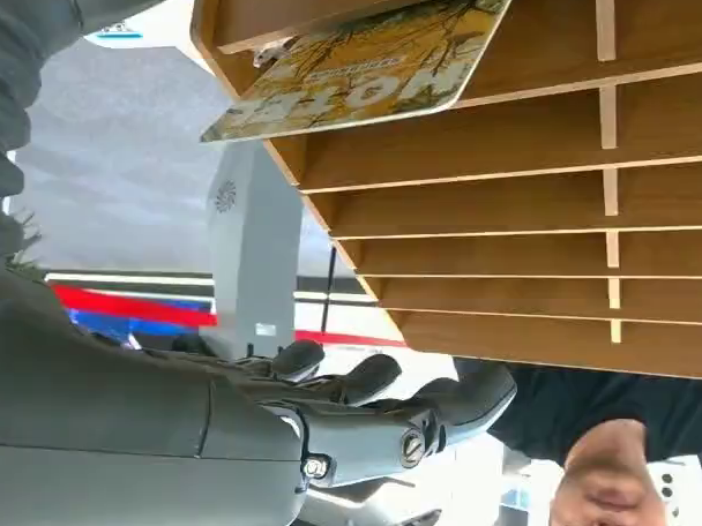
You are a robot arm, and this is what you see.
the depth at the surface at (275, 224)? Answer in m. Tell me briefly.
The distance between the lens and the surface at (275, 224) is 1.396 m.

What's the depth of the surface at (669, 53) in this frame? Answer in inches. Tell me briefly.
The surface at (669, 53) is at a depth of 4.1 in.

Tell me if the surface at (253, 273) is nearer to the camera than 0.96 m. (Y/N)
N.

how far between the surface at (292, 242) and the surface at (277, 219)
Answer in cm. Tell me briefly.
As the crow flies, the surface at (292, 242) to the surface at (277, 219) is 8.0 cm.

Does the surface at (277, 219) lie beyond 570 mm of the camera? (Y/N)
Y.

